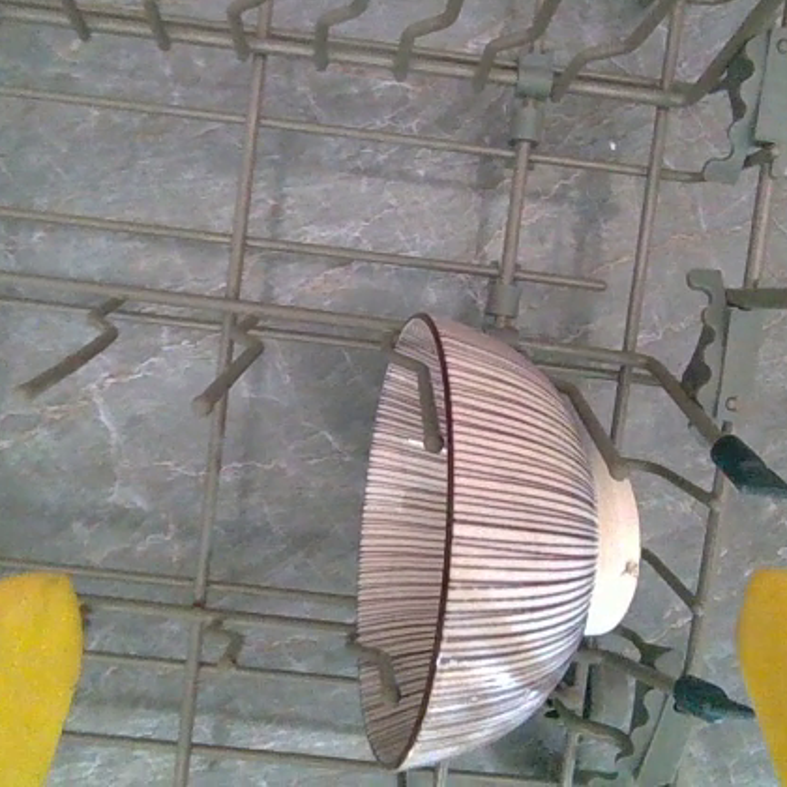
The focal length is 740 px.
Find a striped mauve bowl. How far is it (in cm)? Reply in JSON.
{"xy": [480, 538], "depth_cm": 14.1}
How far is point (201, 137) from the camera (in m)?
0.272
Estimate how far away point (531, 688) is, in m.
0.152
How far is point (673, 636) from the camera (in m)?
0.287
